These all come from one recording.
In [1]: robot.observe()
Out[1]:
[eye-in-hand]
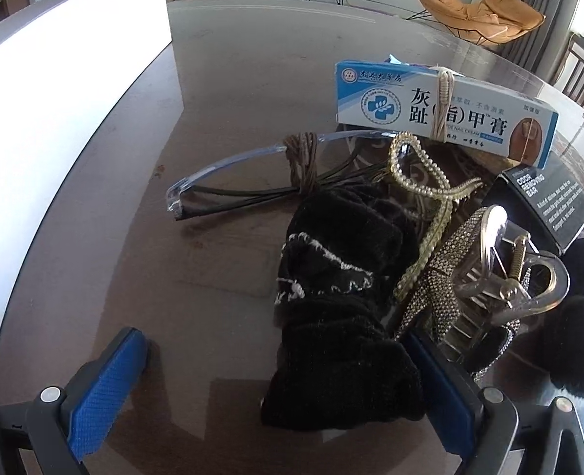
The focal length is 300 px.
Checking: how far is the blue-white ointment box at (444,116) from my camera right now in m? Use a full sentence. From the lens, the blue-white ointment box at (444,116) is about 0.167 m away.
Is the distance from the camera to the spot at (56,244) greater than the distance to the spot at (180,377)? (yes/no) Yes.
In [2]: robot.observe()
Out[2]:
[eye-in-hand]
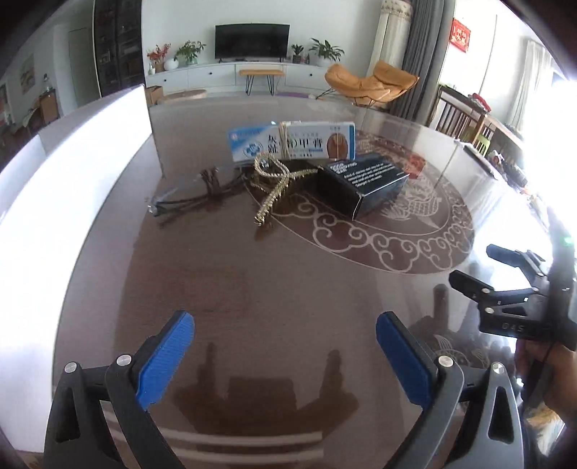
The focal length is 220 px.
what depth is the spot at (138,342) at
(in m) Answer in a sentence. The distance from the camera to the spot at (138,342) comes out to 0.127 m.
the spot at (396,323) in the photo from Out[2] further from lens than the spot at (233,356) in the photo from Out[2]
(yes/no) No.
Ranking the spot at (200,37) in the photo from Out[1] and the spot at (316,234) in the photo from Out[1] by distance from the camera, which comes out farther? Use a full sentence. Out of the spot at (200,37) in the photo from Out[1] and the spot at (316,234) in the photo from Out[1], the one further from the camera is the spot at (200,37) in the photo from Out[1].
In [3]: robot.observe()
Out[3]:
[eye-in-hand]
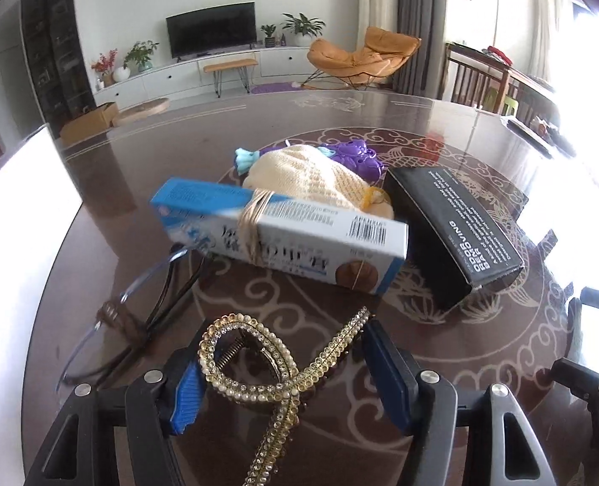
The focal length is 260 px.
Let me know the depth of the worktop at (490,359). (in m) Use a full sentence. Measured from the camera, the worktop at (490,359) is 0.116 m away.
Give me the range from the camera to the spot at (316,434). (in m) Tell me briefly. The spot at (316,434) sits 0.097 m from the camera.
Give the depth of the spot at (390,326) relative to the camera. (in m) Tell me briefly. The scene depth at the spot at (390,326) is 0.136 m.
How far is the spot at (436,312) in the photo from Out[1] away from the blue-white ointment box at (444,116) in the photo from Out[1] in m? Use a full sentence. distance from the spot at (436,312) in the photo from Out[1] to the blue-white ointment box at (444,116) in the photo from Out[1] is roughly 0.130 m
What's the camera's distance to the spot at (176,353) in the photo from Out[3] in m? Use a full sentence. The z-distance from the camera to the spot at (176,353) in the photo from Out[3] is 0.084 m.
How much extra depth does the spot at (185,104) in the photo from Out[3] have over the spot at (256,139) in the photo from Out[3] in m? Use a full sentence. Measured from the camera, the spot at (185,104) in the photo from Out[3] sits behind the spot at (256,139) in the photo from Out[3] by 1.680 m.
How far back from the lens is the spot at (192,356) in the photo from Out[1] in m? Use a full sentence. Looking through the camera, the spot at (192,356) in the photo from Out[1] is about 0.118 m away.
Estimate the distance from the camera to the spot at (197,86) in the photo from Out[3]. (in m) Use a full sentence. The camera sees the spot at (197,86) in the photo from Out[3] at a depth of 2.084 m.
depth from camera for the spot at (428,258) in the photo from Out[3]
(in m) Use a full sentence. Looking through the camera, the spot at (428,258) in the photo from Out[3] is about 0.154 m away.
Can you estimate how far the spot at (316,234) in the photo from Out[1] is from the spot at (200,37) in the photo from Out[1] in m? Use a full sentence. The actual distance between the spot at (200,37) in the photo from Out[1] and the spot at (316,234) in the photo from Out[1] is close to 0.317 m.
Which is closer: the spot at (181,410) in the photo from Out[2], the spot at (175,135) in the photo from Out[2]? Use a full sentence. Of the spot at (181,410) in the photo from Out[2] and the spot at (175,135) in the photo from Out[2], nearest the camera position is the spot at (181,410) in the photo from Out[2].
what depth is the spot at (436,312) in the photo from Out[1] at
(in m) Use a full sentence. In camera coordinates, the spot at (436,312) in the photo from Out[1] has a depth of 0.107 m.
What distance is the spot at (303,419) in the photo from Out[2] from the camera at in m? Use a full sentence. The scene depth at the spot at (303,419) in the photo from Out[2] is 0.110 m.
